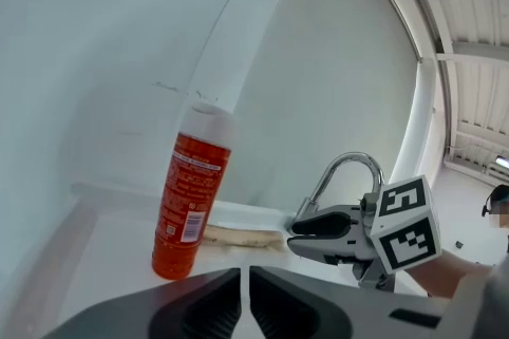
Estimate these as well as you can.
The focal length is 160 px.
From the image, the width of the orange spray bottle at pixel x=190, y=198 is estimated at 5 centimeters.
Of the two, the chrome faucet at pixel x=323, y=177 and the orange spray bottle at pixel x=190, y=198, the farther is the chrome faucet.
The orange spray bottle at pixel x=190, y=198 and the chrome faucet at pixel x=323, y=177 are 34 centimeters apart.
